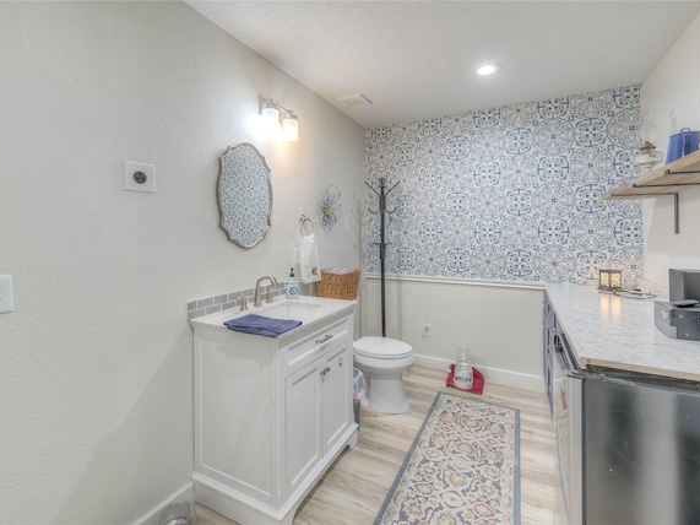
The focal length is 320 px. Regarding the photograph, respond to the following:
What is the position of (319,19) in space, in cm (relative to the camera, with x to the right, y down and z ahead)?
(-15, -124, 164)

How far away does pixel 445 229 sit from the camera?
3012 mm

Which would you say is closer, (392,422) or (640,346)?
(640,346)

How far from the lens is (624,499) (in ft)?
3.17

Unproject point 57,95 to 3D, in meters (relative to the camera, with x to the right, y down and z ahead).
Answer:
(-1.02, -0.58, 1.14)

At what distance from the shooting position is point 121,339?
4.39 ft

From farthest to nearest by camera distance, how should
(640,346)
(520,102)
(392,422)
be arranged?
(520,102)
(392,422)
(640,346)

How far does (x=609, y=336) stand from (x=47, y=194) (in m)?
2.13

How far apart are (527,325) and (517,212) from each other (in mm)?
965

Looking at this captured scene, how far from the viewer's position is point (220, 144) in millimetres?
1726

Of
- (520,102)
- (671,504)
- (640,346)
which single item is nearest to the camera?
(671,504)

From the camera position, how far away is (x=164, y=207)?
1477 millimetres

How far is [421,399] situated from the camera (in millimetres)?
2565

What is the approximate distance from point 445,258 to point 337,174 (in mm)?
1259

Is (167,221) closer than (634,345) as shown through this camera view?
No

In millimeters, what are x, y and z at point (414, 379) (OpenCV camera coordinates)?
(589, 1058, 2908)

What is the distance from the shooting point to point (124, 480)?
1.34 meters

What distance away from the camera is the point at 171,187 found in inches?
59.1

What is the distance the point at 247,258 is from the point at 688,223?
2.48 metres

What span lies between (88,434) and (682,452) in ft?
6.48

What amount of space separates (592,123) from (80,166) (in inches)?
127

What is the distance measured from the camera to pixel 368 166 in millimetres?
3361

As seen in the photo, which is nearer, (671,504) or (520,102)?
(671,504)
